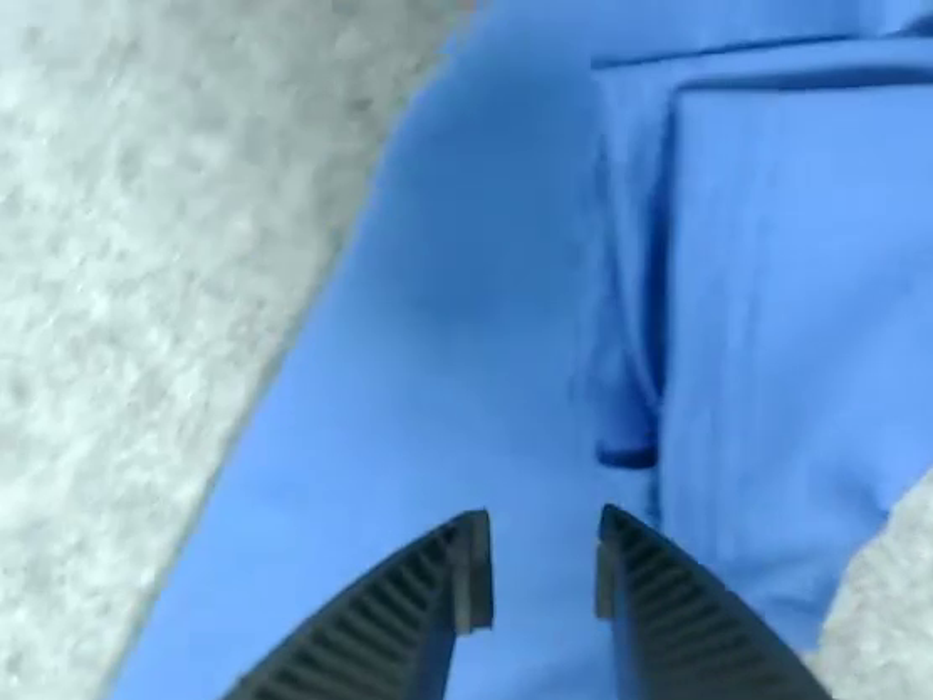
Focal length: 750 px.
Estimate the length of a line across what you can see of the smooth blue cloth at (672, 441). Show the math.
Real size ≈ 13.2 cm
Opposite edges: (339, 270), (864, 540)
Size in pixels = √((864 − 339)² + (540 − 270)²) = 590 px
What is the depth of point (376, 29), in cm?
15.7
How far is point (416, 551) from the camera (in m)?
0.12
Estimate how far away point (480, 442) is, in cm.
18.0
